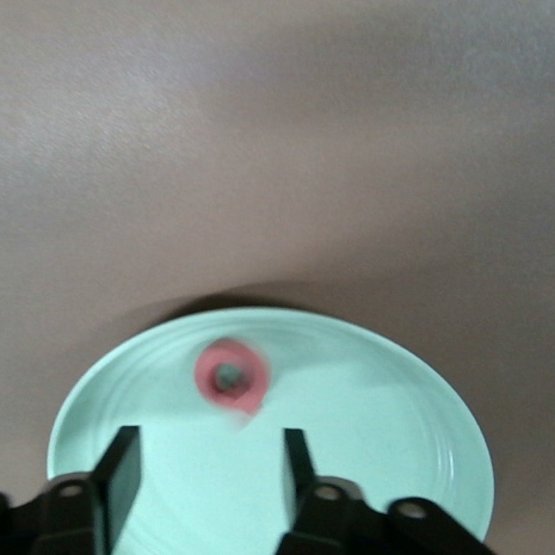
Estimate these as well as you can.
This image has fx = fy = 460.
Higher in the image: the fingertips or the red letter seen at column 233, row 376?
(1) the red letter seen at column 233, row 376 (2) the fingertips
1
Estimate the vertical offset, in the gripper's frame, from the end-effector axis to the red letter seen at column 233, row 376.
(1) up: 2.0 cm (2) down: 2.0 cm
1
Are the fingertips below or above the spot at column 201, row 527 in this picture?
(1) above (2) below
1
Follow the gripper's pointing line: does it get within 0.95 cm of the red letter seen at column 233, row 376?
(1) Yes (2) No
2
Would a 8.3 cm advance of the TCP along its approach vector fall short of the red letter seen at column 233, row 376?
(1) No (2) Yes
1
